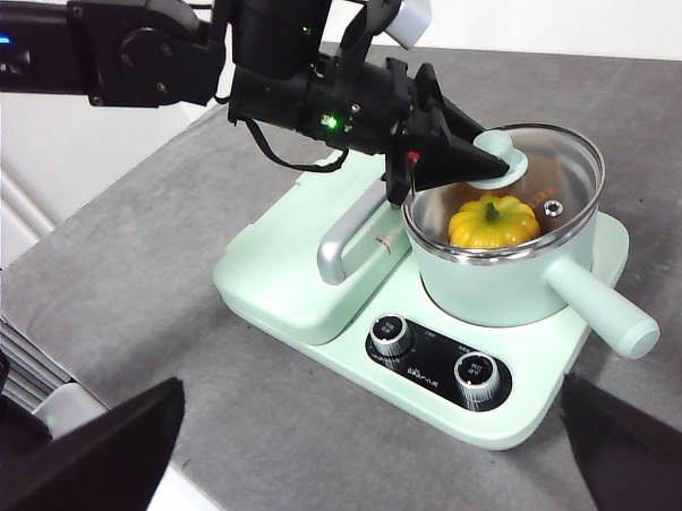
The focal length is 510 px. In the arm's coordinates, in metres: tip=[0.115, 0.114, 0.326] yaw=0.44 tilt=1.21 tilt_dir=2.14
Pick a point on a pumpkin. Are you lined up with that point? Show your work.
Pumpkin: pixel (493, 220)
Where the gripper would land if lowered vertically: below the picture
Offset right in the picture ≈ 0.048 m
Offset up in the picture ≈ 0.283 m
Picture right, in the arm's axes = (cos(yaw), sin(yaw)) = (cos(0.44), sin(0.44)) = (0.905, 0.426)
Picture up, in the arm's axes = (-sin(yaw), cos(yaw)) = (-0.426, 0.905)
Move = offset right * picture right + offset up * picture up = 0.048 * (0.905, 0.426) + 0.283 * (-0.426, 0.905) = (-0.077, 0.277) m
Target = tip + move = (0.115, 0.114) + (-0.077, 0.277) = (0.038, 0.391) m
Distance to move = sqrt((-0.077)^2 + 0.277^2) = 0.288 m
Lined up (within 0.02 m)? 0.288 >= 0.02, so no
